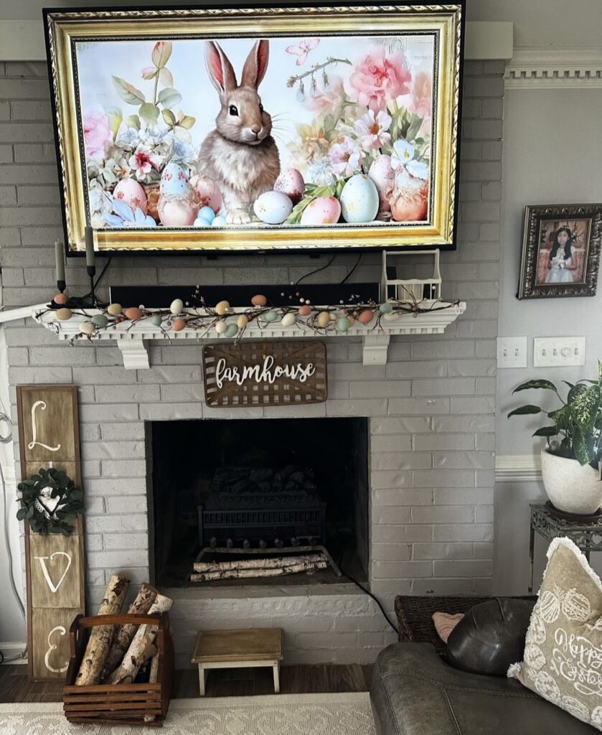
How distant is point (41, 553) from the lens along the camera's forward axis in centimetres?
204

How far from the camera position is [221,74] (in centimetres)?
176

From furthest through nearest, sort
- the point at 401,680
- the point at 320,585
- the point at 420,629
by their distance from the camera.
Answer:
the point at 320,585, the point at 420,629, the point at 401,680

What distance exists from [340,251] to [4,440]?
1.41 m

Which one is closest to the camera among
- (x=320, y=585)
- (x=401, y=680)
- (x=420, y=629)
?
(x=401, y=680)

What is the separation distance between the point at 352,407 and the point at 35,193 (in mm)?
1313

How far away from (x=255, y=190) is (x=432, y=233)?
600 millimetres

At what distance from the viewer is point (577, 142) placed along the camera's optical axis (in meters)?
2.03

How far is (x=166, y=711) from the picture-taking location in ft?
6.11

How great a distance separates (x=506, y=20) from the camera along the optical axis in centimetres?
192

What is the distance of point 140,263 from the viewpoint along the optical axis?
1956 mm

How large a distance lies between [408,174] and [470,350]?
2.12 ft

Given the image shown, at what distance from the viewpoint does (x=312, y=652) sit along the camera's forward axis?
83.9 inches

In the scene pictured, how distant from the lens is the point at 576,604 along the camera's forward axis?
1.39 m

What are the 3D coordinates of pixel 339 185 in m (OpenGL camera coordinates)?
(0.12, 0.59, -1.84)

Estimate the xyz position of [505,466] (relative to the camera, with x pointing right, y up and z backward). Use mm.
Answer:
(782, -380, -2172)

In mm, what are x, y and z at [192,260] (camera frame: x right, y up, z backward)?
(-373, 367, -1955)

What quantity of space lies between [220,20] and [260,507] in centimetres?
173

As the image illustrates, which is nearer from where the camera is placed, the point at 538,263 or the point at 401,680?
the point at 401,680

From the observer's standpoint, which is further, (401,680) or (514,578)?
(514,578)

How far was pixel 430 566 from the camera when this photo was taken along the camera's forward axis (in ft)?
6.93

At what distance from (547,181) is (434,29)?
68 cm
